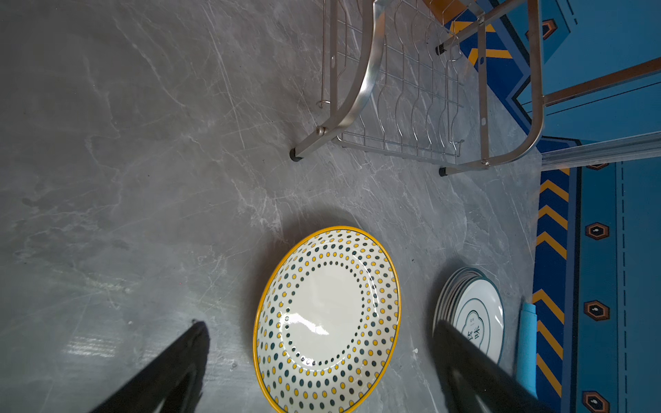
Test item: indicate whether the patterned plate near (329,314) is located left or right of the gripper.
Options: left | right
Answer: right
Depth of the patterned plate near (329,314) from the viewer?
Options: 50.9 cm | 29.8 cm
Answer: 29.8 cm
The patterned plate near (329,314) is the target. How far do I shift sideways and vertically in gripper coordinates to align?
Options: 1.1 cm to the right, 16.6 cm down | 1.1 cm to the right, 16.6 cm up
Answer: 1.1 cm to the right, 16.6 cm down
